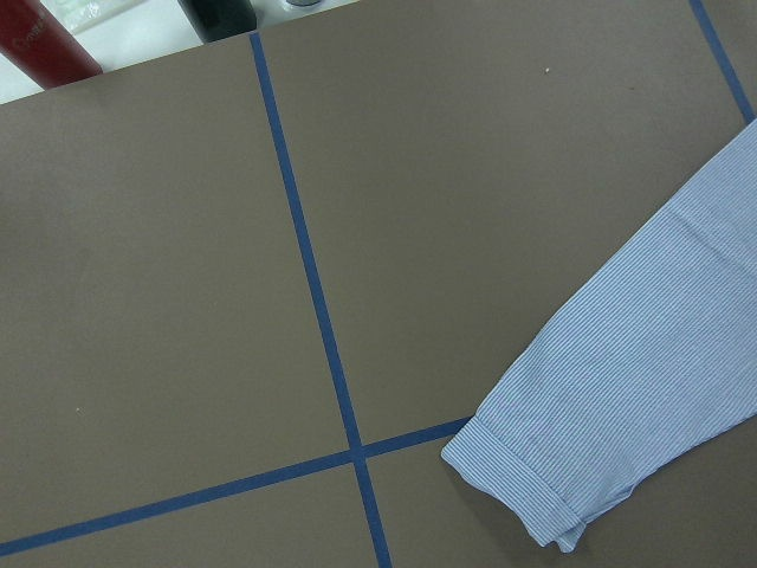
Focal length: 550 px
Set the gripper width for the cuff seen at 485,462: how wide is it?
Around 0.032 meters across.
